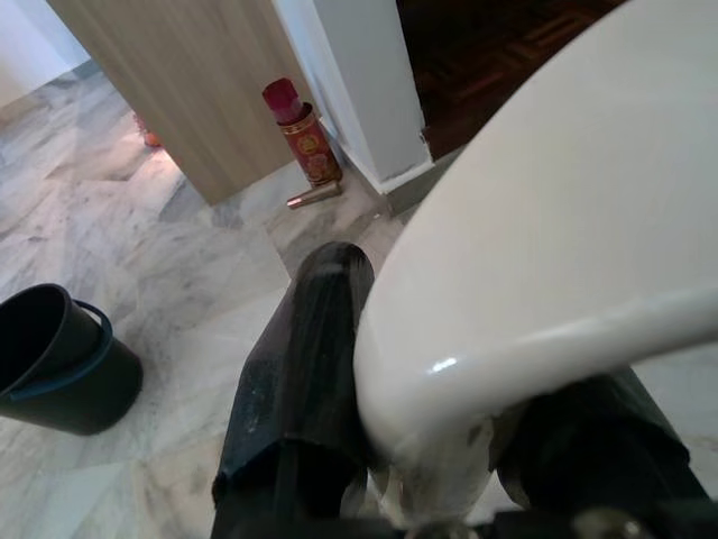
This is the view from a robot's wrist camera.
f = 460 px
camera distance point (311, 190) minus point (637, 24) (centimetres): 120
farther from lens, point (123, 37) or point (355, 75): point (123, 37)
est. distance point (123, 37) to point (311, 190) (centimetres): 56
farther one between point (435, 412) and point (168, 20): point (168, 20)
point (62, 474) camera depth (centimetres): 100
